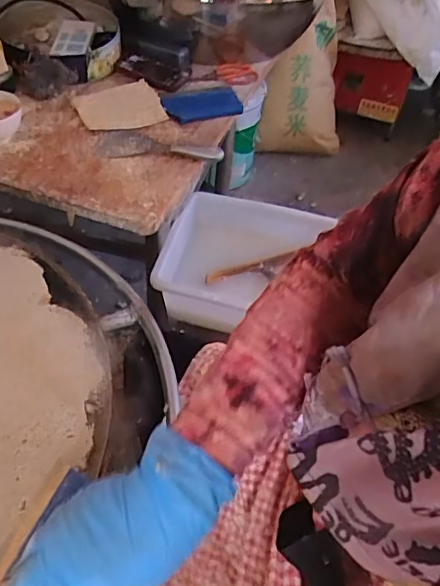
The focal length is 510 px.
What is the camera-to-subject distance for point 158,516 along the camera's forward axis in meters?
0.334

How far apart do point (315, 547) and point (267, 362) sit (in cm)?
12.5

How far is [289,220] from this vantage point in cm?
98.0

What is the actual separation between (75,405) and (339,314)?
27.7 cm

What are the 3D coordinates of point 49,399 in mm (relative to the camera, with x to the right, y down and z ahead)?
(-171, 105, 510)

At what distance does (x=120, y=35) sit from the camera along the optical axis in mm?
992

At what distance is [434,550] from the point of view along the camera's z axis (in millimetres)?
202

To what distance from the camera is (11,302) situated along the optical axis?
1.990ft

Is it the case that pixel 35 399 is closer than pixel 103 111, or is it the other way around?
pixel 35 399

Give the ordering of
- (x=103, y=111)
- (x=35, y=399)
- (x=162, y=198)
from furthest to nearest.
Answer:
(x=103, y=111) > (x=162, y=198) > (x=35, y=399)

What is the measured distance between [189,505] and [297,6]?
1049 millimetres

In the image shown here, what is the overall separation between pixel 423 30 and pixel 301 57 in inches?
15.64

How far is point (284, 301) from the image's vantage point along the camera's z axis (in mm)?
404

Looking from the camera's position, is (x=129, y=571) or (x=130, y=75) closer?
(x=129, y=571)

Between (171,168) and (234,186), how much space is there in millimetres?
937

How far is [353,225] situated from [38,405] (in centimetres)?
34.4

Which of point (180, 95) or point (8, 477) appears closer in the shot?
point (8, 477)

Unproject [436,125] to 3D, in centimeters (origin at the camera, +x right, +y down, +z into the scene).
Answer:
(85.9, -67.0, 202.8)

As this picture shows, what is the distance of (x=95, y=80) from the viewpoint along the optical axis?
40.11 inches

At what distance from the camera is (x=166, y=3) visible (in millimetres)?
1001

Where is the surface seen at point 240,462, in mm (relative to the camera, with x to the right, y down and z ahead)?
(13, 115, 361)

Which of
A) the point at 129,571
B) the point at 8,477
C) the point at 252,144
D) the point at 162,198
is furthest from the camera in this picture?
the point at 252,144

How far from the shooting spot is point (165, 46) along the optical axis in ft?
3.427
